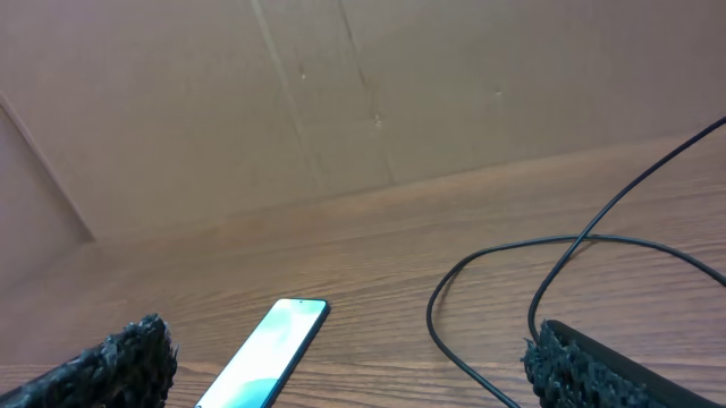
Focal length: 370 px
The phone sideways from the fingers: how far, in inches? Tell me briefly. 4.2 inches to the left, roughly.
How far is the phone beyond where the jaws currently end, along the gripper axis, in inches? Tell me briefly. 6.4 inches more.
